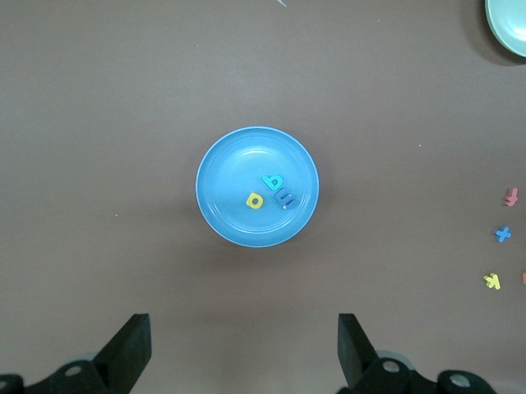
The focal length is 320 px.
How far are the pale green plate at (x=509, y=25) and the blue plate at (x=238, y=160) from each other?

0.48 m

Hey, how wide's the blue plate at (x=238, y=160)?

0.20 m

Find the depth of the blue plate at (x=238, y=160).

0.52 m

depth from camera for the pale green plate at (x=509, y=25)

0.51 m

